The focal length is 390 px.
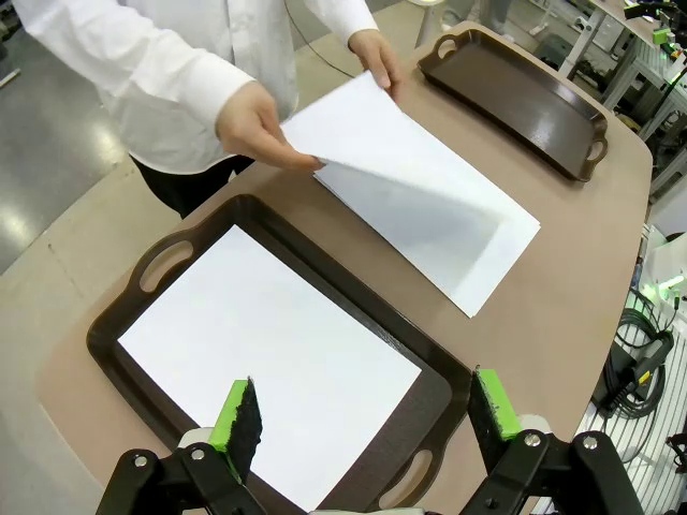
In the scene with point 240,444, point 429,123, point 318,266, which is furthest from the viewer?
point 429,123

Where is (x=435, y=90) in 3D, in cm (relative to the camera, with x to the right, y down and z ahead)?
(16.2, -35.2, 66.5)

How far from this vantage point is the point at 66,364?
38.6 cm

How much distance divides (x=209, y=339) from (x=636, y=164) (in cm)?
93.5

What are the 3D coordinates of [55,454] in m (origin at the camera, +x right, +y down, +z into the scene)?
(-1.076, 0.651, 1.011)

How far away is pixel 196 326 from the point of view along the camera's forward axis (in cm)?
43.1

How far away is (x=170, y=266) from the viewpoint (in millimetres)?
454

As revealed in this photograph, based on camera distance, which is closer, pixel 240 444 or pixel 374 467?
pixel 240 444

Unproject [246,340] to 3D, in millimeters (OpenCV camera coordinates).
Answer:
(-120, 75, 434)

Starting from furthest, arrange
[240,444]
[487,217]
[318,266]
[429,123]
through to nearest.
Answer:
[429,123] → [487,217] → [318,266] → [240,444]

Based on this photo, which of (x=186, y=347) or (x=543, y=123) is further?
(x=543, y=123)

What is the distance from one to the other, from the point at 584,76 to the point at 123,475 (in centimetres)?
349.0

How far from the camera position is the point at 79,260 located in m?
1.305

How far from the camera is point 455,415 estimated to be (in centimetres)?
41.9

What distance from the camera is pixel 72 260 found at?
4.256 feet

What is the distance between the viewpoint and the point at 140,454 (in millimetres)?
88

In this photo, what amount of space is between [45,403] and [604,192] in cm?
98.3

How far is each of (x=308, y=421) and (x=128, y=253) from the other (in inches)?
50.69

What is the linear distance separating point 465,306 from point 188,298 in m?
0.352

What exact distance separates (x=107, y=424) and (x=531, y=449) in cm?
45.1

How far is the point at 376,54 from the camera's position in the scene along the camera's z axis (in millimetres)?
455

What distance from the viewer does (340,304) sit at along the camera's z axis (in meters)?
0.468
